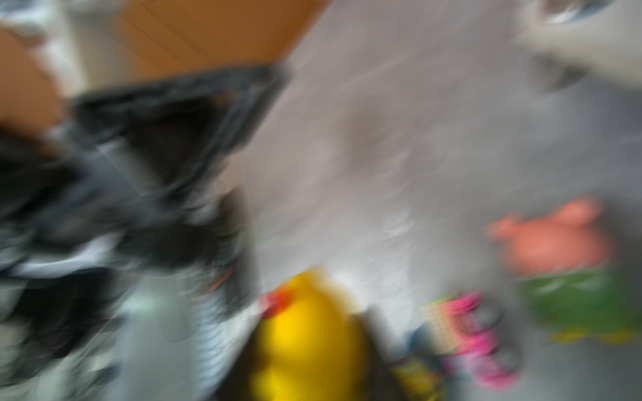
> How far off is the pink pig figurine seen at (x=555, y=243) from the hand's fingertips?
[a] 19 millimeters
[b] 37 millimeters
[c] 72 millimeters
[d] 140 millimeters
d
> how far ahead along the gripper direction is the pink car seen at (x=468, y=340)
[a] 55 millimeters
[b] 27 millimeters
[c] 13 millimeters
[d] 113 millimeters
b
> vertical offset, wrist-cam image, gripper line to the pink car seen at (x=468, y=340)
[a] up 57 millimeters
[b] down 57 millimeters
b
